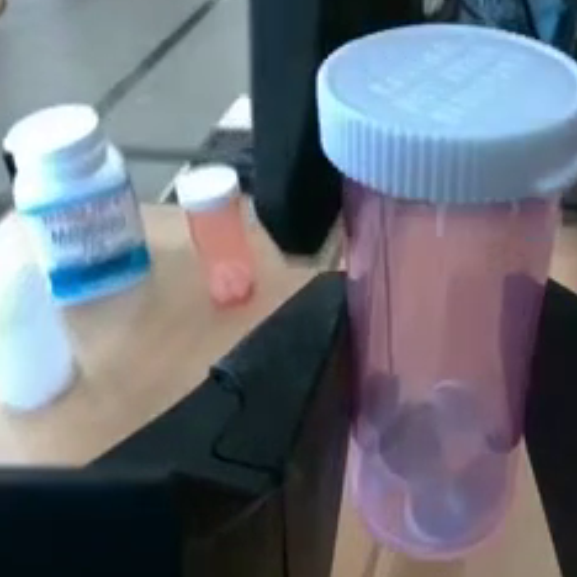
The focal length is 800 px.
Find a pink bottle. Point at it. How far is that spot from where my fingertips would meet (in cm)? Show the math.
Where the fingertips would meet: pixel (447, 314), depth ≈ 11.0 cm
Pink bottle: pixel (205, 183), depth ≈ 35.0 cm
Forward = object depth - fingertip depth = 35.0 - 11.0 = 24.0 cm
Right of the fingertips ≈ -8.3 cm
Down from the fingertips ≈ -1.5 cm
Distance = √(forward² + right² + down²) = √(24.0² + (-8.3)² + (-1.5)²) = 25.4 cm
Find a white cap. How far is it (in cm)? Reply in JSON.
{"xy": [452, 102], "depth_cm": 7.9}
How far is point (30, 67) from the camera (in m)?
3.290
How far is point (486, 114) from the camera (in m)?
0.076
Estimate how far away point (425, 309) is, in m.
0.085
